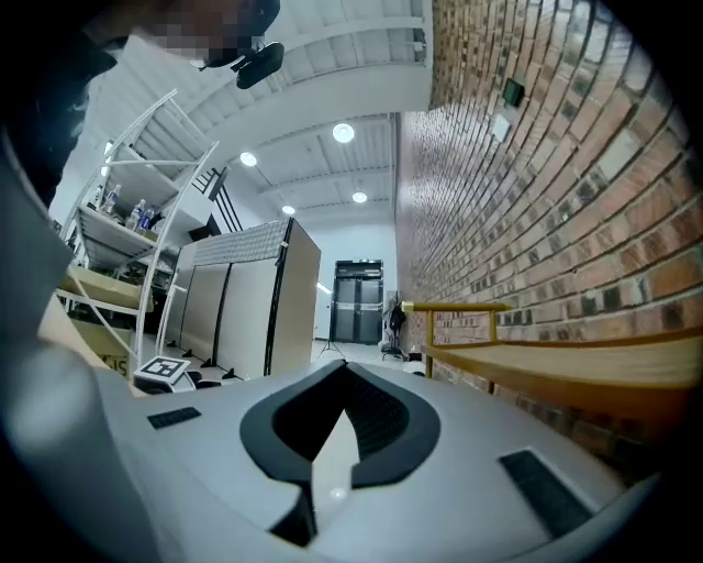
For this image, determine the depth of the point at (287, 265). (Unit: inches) About 64.1 inches from the camera.
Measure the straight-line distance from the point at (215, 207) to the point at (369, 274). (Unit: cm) roughly 510.7 centimetres
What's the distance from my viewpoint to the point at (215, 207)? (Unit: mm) About 3434 millimetres from the camera.
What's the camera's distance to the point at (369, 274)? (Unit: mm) Maybe 5820 millimetres.
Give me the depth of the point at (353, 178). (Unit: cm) About 534.5 centimetres from the camera.
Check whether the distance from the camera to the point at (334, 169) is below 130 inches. Nope.
